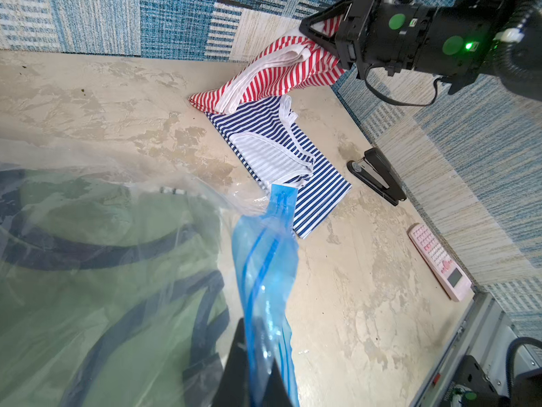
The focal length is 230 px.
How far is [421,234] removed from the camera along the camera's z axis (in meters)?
0.55

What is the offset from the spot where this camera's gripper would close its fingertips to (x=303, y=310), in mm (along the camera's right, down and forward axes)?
(55, 101, 253)

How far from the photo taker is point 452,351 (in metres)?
0.45

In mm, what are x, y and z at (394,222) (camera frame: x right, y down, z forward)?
(278, 39, 544)

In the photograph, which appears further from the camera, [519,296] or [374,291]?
[519,296]

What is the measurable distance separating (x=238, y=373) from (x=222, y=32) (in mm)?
588

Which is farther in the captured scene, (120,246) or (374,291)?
(374,291)

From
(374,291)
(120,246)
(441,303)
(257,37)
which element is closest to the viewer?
(120,246)

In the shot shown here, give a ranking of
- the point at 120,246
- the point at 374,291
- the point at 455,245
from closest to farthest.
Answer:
the point at 120,246 → the point at 374,291 → the point at 455,245

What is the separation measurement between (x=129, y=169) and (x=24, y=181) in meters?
0.12

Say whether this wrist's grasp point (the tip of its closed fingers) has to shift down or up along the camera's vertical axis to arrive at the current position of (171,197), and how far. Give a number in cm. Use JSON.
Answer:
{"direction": "up", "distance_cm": 5.7}

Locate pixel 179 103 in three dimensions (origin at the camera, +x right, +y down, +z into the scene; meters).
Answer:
(-0.172, -0.176, 0.408)

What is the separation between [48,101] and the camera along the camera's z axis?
0.981 feet

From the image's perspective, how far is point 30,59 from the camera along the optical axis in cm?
31.1

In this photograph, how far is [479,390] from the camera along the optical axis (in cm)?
41.8

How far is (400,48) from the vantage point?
25.8cm

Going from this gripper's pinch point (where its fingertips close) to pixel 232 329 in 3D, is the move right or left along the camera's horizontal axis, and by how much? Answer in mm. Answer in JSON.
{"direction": "left", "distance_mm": 40}

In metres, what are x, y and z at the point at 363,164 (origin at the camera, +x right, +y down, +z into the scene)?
(0.216, -0.088, 0.558)

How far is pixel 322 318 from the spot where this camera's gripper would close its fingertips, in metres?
0.30

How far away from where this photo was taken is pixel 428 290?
0.50 m

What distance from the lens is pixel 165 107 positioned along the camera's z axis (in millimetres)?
389

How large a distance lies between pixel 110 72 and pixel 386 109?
65.8 centimetres

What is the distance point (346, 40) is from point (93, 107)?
37.0cm

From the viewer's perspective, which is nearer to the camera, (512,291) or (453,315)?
(453,315)

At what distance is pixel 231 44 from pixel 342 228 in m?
0.46

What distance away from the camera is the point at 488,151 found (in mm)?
524

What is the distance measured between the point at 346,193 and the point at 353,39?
299mm
